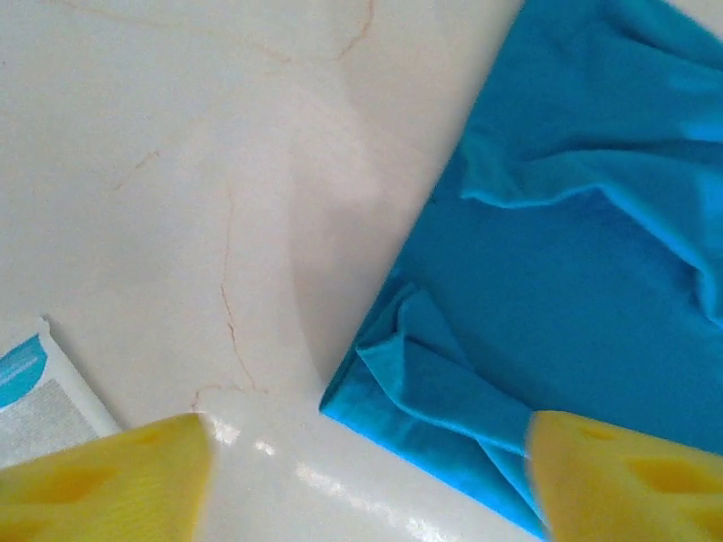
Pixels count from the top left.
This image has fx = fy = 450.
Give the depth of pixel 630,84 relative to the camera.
Approximately 18 centimetres.
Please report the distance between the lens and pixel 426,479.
Approximately 20 centimetres.
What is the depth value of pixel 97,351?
Approximately 19 centimetres.
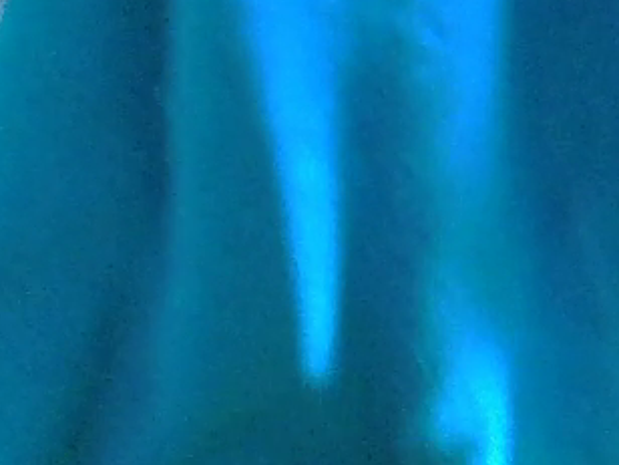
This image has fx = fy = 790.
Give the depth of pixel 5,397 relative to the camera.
Approximately 9 centimetres.
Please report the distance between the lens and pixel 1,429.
Approximately 9 centimetres.
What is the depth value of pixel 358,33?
Approximately 7 centimetres.
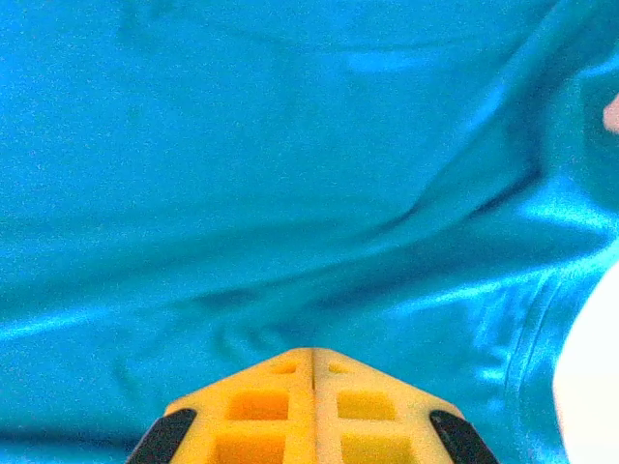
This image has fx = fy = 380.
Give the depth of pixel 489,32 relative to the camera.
Approximately 15 centimetres.
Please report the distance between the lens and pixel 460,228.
Approximately 16 centimetres.
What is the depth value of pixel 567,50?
Approximately 15 centimetres.
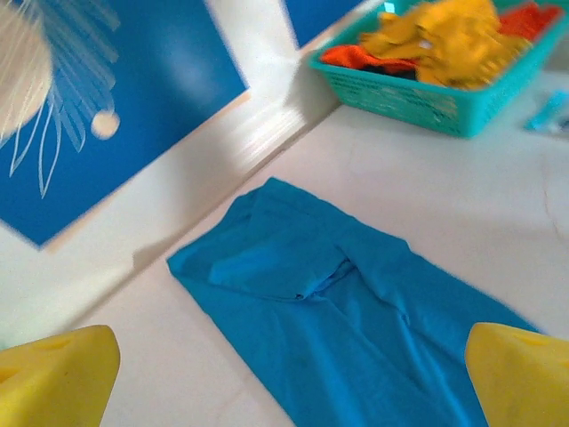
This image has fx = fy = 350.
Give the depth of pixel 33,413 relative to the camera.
Approximately 7 centimetres.
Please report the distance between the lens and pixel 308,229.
Approximately 50 centimetres.
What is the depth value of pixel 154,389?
Approximately 44 centimetres.
